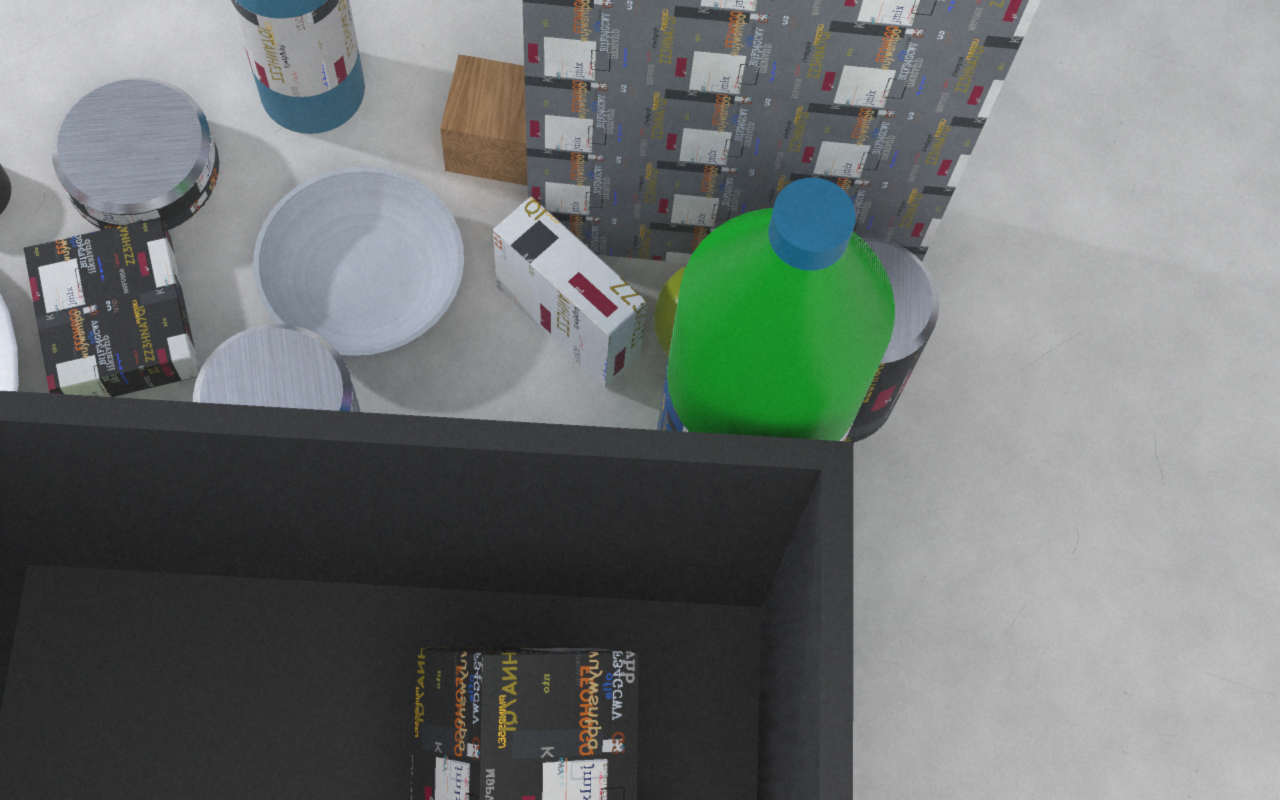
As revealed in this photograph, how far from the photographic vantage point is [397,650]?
2.866 ft

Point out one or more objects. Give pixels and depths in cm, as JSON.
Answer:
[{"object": "can", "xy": [135, 154], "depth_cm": 93.3}, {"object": "bowl", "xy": [359, 259], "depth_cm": 95.0}]

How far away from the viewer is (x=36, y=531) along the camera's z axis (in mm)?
823

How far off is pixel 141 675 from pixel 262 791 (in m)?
0.086

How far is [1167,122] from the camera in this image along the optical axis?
1.011 metres

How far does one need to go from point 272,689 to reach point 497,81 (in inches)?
13.59

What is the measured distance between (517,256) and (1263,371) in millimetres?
417

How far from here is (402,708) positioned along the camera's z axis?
86.3 centimetres

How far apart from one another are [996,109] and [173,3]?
0.484m

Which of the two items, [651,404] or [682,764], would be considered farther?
[651,404]

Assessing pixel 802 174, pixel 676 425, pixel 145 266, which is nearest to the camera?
pixel 676 425

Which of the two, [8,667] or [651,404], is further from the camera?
[651,404]

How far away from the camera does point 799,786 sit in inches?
27.53

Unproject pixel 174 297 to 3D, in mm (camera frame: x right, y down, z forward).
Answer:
(-245, -54, 913)

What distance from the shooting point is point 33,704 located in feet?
2.806

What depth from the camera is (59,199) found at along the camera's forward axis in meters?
0.960

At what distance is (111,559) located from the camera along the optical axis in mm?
864

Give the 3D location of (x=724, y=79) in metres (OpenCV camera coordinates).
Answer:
(0.038, -0.145, 0.784)
